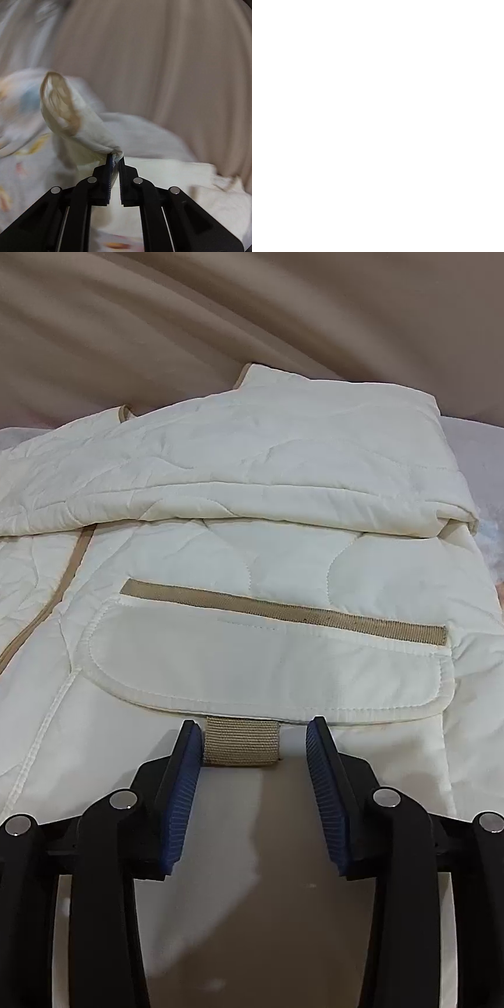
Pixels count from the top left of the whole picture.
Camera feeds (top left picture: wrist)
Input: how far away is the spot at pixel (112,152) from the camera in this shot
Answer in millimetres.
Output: 108
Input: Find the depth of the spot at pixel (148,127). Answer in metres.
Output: 0.337
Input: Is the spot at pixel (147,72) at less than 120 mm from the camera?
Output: no
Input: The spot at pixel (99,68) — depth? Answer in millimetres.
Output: 330
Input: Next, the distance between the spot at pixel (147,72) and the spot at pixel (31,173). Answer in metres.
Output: 0.368
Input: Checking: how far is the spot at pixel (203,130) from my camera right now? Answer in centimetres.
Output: 30.9
